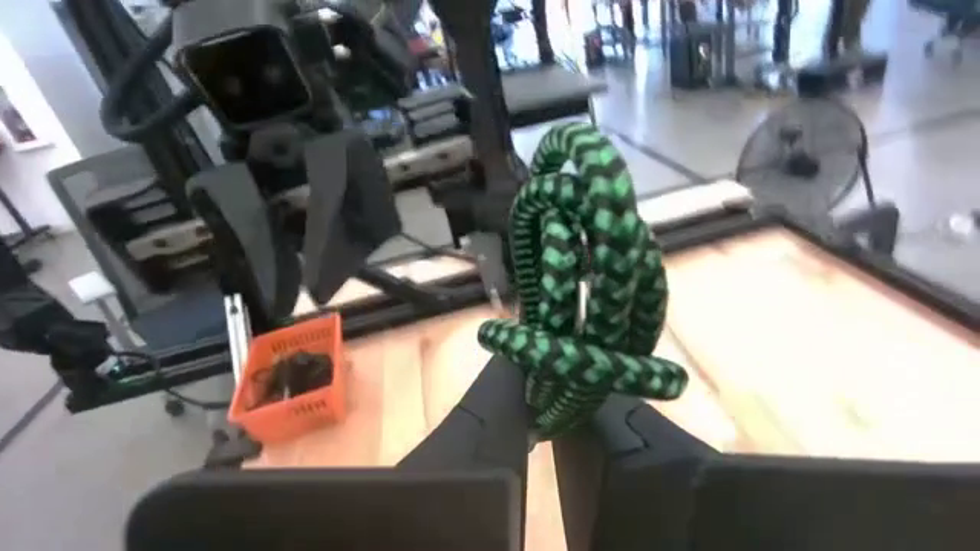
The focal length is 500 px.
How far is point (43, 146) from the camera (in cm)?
396.3
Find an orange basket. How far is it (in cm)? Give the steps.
Pixel: (277, 421)
Edges: (232, 396), (345, 368)
Size in pixels = sqrt((345 - 232)^2 + (396 - 368)^2) = 116 px
Real size: about 11.9 cm
Distance from the camera = focal length * real size / size in pixels = 500 * 11.9 / 116 = 51.3 cm
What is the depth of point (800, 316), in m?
0.531
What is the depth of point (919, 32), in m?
4.134
